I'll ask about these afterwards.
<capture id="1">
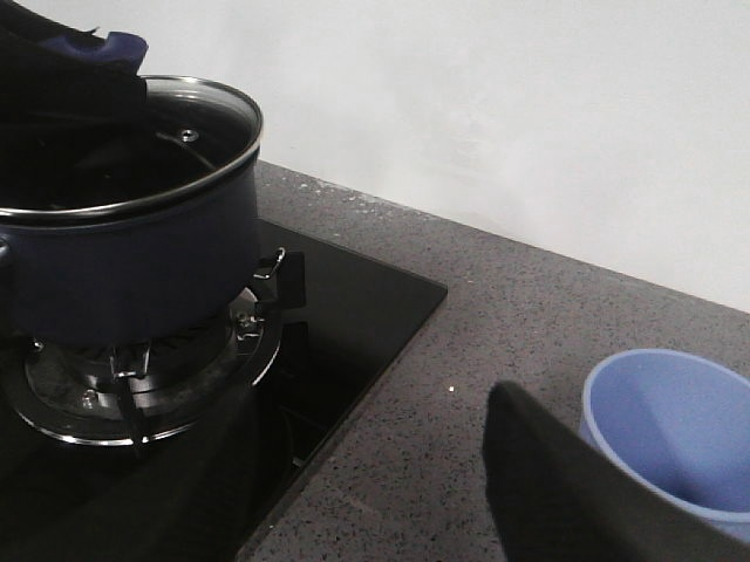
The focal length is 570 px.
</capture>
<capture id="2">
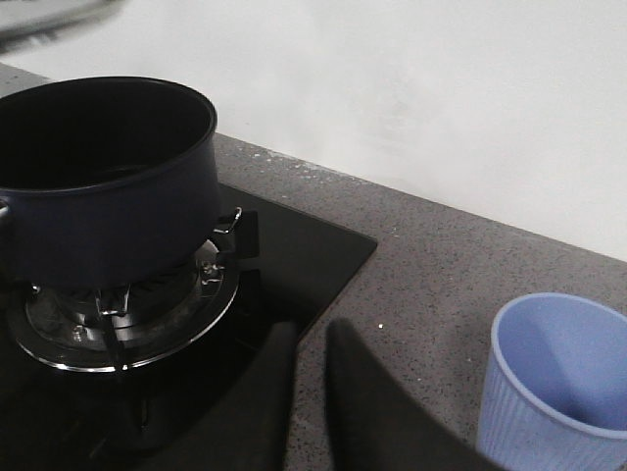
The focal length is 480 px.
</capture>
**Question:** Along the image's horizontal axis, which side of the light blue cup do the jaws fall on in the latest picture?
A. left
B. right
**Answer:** A. left

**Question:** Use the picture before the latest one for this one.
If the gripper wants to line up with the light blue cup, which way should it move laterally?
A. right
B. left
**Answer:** A. right

